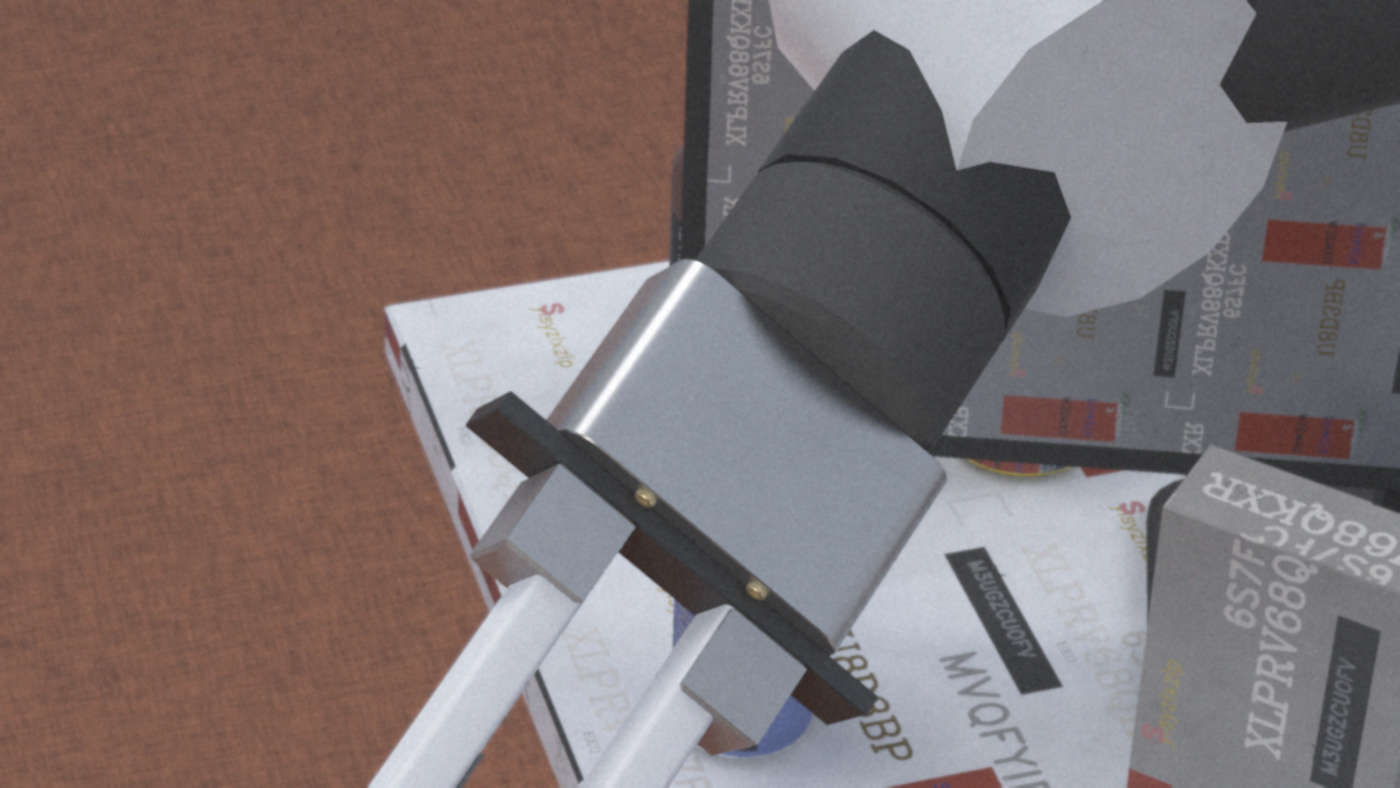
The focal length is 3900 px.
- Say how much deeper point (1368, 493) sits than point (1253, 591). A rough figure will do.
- Something like 26 cm.
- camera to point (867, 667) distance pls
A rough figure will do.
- That's 149 cm.
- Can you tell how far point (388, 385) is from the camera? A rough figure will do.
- Estimated at 311 cm.
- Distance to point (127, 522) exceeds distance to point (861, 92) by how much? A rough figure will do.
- 204 cm farther.
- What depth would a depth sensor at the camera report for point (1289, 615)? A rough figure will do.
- Depth: 129 cm.
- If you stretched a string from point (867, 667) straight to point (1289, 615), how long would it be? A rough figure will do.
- Approximately 24 cm.
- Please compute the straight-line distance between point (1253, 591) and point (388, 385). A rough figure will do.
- 186 cm
